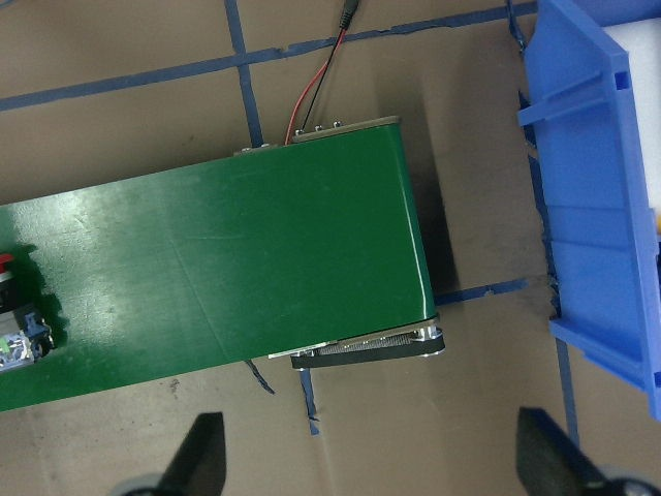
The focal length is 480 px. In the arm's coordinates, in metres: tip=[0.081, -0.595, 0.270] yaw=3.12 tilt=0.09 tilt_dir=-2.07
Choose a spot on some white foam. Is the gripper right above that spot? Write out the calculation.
White foam: pixel (638, 38)
Spot straight below the gripper: (338, 317)
Offset right in the image ~ 0.253 m
Offset up in the image ~ 0.219 m
Image right, in the arm's axes = (cos(yaw), sin(yaw)) = (cos(3.12), sin(3.12)) = (-1.000, 0.022)
Image up, in the arm's axes = (-sin(yaw), cos(yaw)) = (-0.022, -1.000)
Move = offset right * image right + offset up * image up = 0.253 * (-1.000, 0.022) + 0.219 * (-0.022, -1.000) = (-0.258, -0.213) m
New position = tip + move = (0.081, -0.595) + (-0.258, -0.213) = (-0.177, -0.808) m
Length of the move = sqrt((-0.258)**2 + (-0.213)**2) = 0.335 m
Lined up (within 0.02 m)? 0.335 >= 0.02, so no
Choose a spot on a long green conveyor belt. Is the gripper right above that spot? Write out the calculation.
Long green conveyor belt: pixel (249, 255)
Spot straight below the gripper: (338, 317)
Offset right in the image ~ -0.065 m
Offset up in the image ~ 0.048 m
Image right, in the arm's axes = (cos(yaw), sin(yaw)) = (cos(3.12), sin(3.12)) = (-1.000, 0.022)
Image up, in the arm's axes = (-sin(yaw), cos(yaw)) = (-0.022, -1.000)
Move = offset right * image right + offset up * image up = -0.065 * (-1.000, 0.022) + 0.048 * (-0.022, -1.000) = (0.064, -0.049) m
New position = tip + move = (0.081, -0.595) + (0.064, -0.049) = (0.145, -0.644) m
Length of the move = sqrt(0.064**2 + (-0.049)**2) = 0.081 m
Lined up (within 0.02 m)? 0.081 >= 0.02, so no
